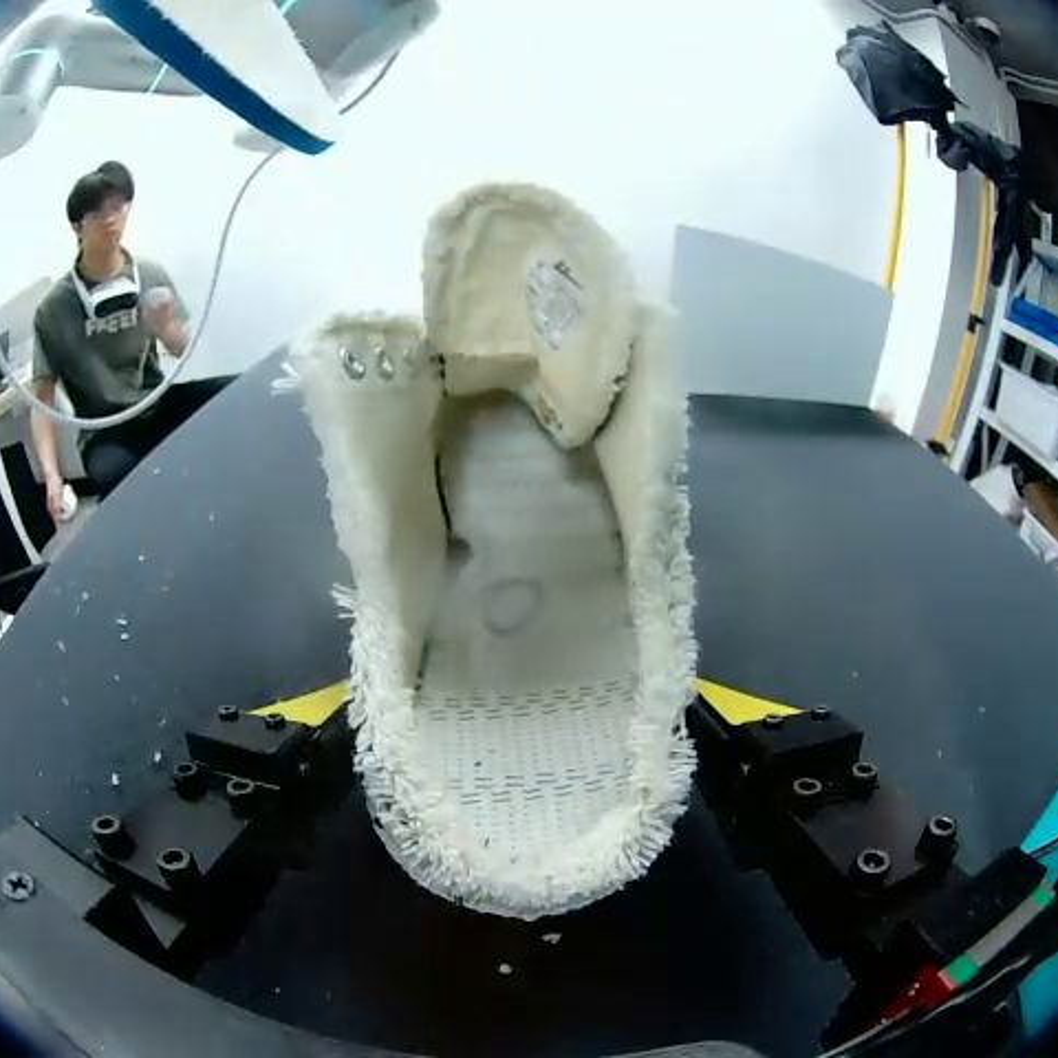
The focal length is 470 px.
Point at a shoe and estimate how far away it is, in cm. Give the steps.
Pixel: (523, 730)
Edge pixels: (353, 576), (688, 524)
Apparent span = √((688 − 353)² + (576 − 524)²) = 339 px
True span ≈ 7.8 cm
Depth = focal length × true span / apparent span = 470 × 7.8 / 339 = 10.8 cm
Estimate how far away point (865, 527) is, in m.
0.215
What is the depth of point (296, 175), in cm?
104.4
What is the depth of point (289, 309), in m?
1.315
